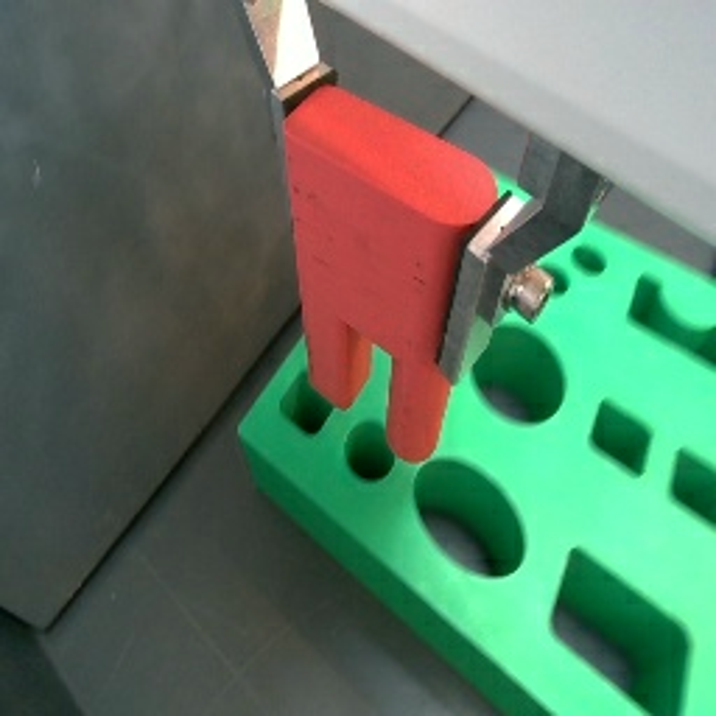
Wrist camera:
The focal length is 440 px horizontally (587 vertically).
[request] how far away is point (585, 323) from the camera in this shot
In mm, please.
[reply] It's roughly 265mm from the lens.
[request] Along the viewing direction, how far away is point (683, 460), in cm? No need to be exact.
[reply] 23cm.
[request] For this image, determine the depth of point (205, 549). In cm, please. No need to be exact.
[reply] Somewhere near 26cm.
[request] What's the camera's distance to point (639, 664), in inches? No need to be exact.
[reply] Roughly 9in.
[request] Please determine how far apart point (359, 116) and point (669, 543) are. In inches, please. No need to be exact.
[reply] Close to 8in.
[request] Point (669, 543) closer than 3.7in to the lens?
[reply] Nope.
